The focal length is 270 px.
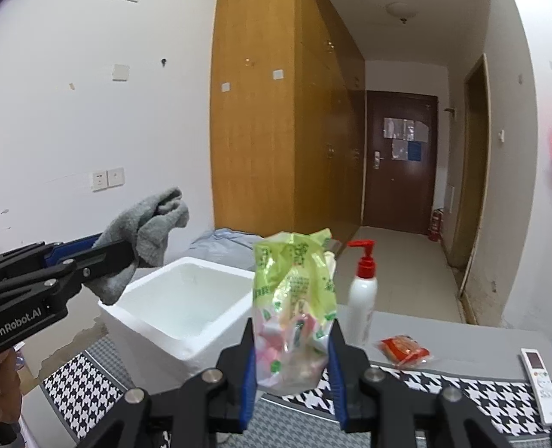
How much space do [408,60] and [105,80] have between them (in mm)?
3629

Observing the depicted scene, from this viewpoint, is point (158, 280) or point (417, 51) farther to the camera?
point (417, 51)

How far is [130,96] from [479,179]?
281.3 centimetres

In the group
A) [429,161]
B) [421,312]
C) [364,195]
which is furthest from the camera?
[364,195]

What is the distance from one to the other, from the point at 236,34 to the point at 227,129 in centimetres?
66.3

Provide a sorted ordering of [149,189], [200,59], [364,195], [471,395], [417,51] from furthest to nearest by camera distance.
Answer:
[364,195] → [417,51] → [200,59] → [149,189] → [471,395]

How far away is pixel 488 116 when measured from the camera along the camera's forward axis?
1.345m

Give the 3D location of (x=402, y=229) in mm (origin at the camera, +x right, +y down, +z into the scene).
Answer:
(1819, 41, 3494)

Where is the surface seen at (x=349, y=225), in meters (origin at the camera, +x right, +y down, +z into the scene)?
(0.862, 0.013, 3.026)

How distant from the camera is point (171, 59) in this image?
119.3 cm

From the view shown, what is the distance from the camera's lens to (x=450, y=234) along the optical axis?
2500mm

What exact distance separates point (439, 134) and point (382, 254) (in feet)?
6.309

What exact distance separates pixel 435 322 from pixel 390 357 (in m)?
0.157

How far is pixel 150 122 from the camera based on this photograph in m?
1.182

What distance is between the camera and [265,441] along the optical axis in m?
0.236

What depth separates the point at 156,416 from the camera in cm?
5.7

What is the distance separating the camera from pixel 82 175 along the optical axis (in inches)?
35.31

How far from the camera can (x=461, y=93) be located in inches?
81.09

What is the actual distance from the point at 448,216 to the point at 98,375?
134.83 inches

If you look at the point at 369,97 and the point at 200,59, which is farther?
the point at 369,97

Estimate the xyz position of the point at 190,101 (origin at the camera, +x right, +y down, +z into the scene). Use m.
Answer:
(-0.512, -0.741, 1.401)

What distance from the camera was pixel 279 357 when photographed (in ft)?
0.300

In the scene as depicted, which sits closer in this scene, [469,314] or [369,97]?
[469,314]
